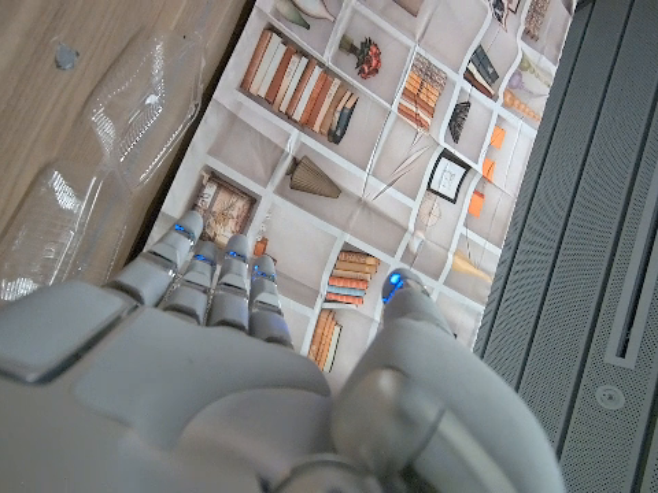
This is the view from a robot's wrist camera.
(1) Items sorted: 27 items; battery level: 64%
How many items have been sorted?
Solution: 27 items
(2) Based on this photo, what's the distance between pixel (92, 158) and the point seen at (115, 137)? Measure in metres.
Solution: 0.04 m
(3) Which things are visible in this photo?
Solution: A robotic hand, a surface printed with shelves and books, clear plastic packaging, a wooden surface and a grey perforated panel are visible.
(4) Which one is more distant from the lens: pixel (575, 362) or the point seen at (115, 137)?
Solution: pixel (575, 362)
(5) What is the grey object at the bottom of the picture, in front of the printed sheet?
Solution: A robotic hand
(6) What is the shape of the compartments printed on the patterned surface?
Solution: Rectangular
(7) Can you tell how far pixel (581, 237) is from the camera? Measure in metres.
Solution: 1.47 m
